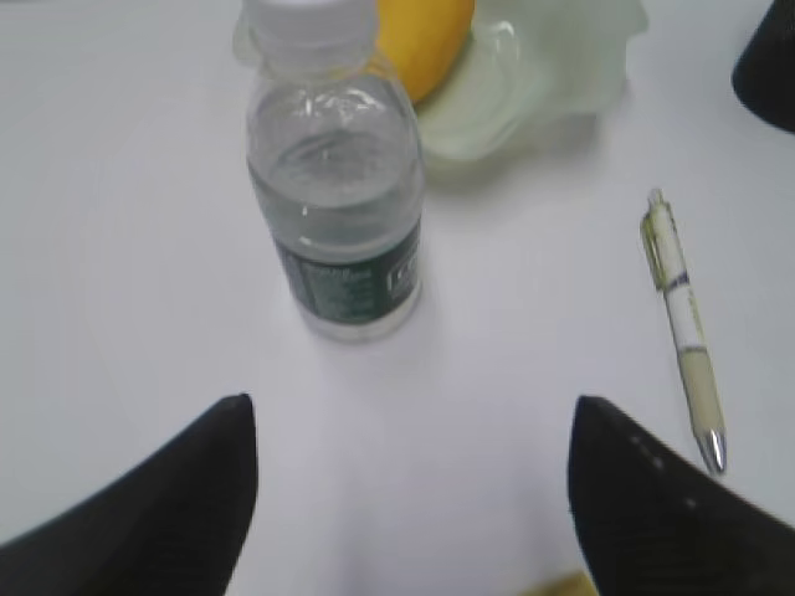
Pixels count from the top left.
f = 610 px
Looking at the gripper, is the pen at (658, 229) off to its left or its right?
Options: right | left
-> right
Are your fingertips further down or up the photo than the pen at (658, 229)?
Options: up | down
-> down
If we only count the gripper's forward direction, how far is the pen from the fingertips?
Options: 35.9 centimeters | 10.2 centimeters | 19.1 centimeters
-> 19.1 centimeters
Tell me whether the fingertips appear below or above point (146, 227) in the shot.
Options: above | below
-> below
